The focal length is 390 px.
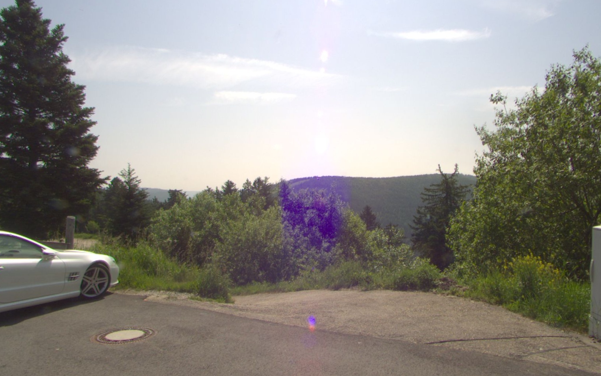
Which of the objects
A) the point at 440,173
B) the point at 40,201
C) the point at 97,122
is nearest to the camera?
the point at 40,201

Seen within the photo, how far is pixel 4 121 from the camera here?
1664cm

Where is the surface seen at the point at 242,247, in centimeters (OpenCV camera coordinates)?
(-223, 221, 1490)

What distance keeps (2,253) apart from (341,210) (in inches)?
513

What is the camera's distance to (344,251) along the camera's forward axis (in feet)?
58.8

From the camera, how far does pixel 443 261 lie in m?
57.5

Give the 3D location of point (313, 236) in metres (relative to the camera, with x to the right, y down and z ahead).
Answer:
(0.64, 2.31, 18.77)

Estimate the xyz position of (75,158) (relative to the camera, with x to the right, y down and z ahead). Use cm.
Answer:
(-1167, -145, 2061)

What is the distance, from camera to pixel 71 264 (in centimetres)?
662

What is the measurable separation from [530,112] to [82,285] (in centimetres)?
1038

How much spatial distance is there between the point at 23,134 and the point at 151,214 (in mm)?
13999

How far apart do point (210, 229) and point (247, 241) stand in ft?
26.1

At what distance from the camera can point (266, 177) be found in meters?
30.7

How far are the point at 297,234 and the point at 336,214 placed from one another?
107 inches

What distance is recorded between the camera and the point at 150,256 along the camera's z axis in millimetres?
9564

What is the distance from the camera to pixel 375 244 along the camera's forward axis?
19600mm

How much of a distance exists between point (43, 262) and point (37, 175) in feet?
43.5

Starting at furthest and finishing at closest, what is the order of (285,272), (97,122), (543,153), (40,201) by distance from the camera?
1. (97,122)
2. (40,201)
3. (285,272)
4. (543,153)

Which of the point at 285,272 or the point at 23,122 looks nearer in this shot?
the point at 285,272

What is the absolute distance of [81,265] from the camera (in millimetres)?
6825

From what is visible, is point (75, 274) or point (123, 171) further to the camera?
point (123, 171)

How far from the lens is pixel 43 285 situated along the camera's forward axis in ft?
19.8

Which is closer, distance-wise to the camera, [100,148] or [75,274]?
[75,274]
